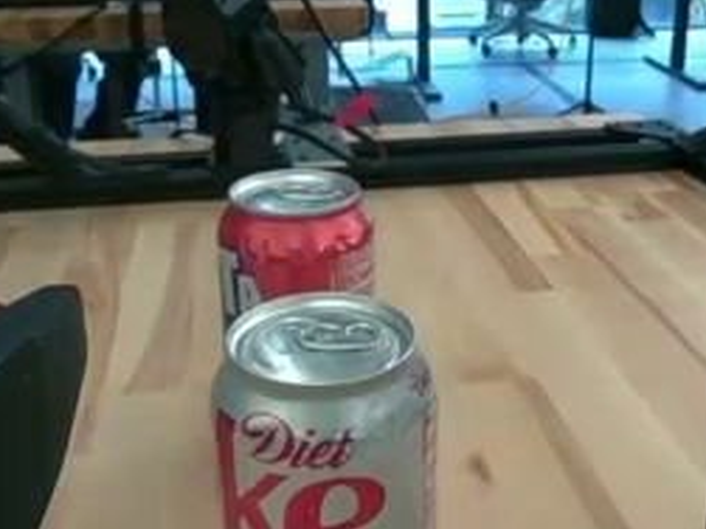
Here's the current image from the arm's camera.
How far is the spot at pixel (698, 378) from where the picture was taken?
approximately 0.47 meters
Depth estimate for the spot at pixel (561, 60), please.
approximately 3.68 meters
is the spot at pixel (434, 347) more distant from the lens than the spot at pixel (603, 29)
no
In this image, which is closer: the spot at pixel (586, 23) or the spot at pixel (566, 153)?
the spot at pixel (566, 153)
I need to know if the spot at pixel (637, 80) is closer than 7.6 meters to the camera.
yes
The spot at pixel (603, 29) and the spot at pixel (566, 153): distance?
approximately 3.18 meters
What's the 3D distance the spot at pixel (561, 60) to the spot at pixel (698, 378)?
approximately 3.40 meters
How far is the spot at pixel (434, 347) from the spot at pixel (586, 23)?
approximately 3.47 meters
